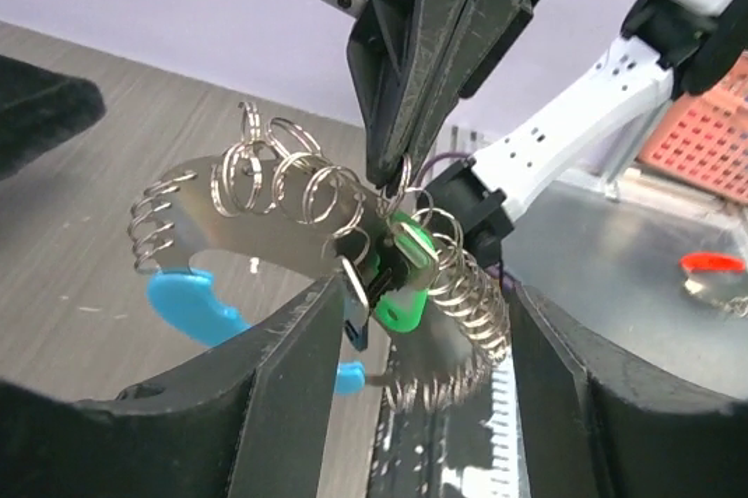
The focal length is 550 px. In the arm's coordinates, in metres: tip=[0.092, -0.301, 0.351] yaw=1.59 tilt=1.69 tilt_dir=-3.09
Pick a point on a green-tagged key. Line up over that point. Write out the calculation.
Green-tagged key: at (404, 277)
Going straight down, the gripper lands: below the picture
Offset right in the picture: about 0.001 m
Offset up in the picture: about 0.028 m
Picture right, in the arm's axes = (cos(yaw), sin(yaw)) = (cos(1.59), sin(1.59)) = (-0.019, 1.000)
Picture up, in the arm's axes = (-sin(yaw), cos(yaw)) = (-1.000, -0.019)
Move = offset right * picture right + offset up * picture up = 0.001 * (-0.019, 1.000) + 0.028 * (-1.000, -0.019) = (-0.028, 0.000) m
Goal = tip + move = (0.092, -0.301) + (-0.028, 0.000) = (0.064, -0.301) m
Length of the move = sqrt((-0.028)^2 + 0.000^2) = 0.028 m
Already lined up (within 0.02 m)? 0.028 >= 0.02, so no
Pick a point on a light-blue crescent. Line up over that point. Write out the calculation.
Light-blue crescent: at (195, 304)
Going straight down, the gripper lands: below the picture
Offset right in the picture: about -0.072 m
Offset up in the picture: about 0.035 m
Picture right, in the arm's axes = (cos(yaw), sin(yaw)) = (cos(1.59), sin(1.59)) = (-0.019, 1.000)
Picture up, in the arm's axes = (-sin(yaw), cos(yaw)) = (-1.000, -0.019)
Move = offset right * picture right + offset up * picture up = -0.072 * (-0.019, 1.000) + 0.035 * (-1.000, -0.019) = (-0.034, -0.073) m
Goal = tip + move = (0.092, -0.301) + (-0.034, -0.073) = (0.058, -0.374) m
Length of the move = sqrt((-0.034)^2 + (-0.073)^2) = 0.081 m
Already lined up (within 0.02 m)? 0.081 >= 0.02, so no
